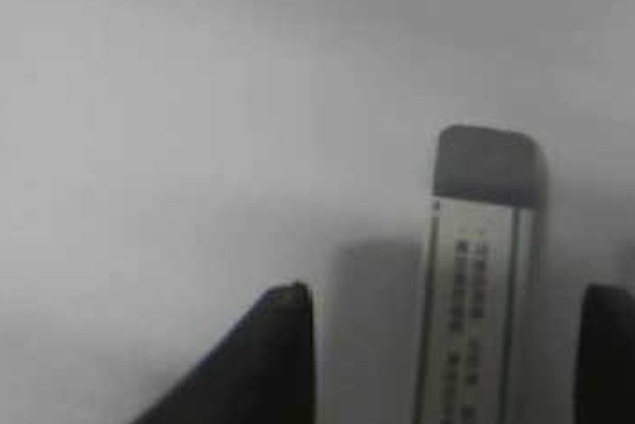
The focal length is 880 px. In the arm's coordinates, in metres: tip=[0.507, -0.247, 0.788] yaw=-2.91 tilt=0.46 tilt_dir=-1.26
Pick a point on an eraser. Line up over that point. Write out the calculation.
Eraser: pixel (470, 342)
Where the gripper would land: (442, 338)
Gap right in the image ≈ 0.004 m
Gap up in the image ≈ -0.001 m
Image right, in the arm's axes = (cos(yaw), sin(yaw)) = (cos(-2.91), sin(-2.91)) = (-0.973, -0.230)
Image up, in the arm's axes = (-sin(yaw), cos(yaw)) = (0.230, -0.973)
Move = gap right × image right + gap up × image up = 0.004 × (-0.973, -0.230) + (-0.001) × (0.230, -0.973) = (-0.004, 0.000) m
Goal = tip + move = (0.507, -0.247) + (-0.004, 0.000) = (0.503, -0.247) m
Length of the move = √((-0.004)² + 0.000²) = 0.004 m
Lined up before moving (within 0.02 m)? 0.004 < 0.02, so yes
